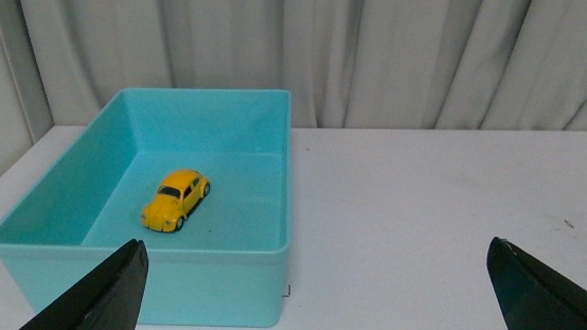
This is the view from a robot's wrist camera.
Seen from the wrist camera, the toy near (x=184, y=187) is offset from the fingertips by 4.3 inches left.
The axial distance from the jaws to the toy near (x=184, y=187) is 12.6 inches.
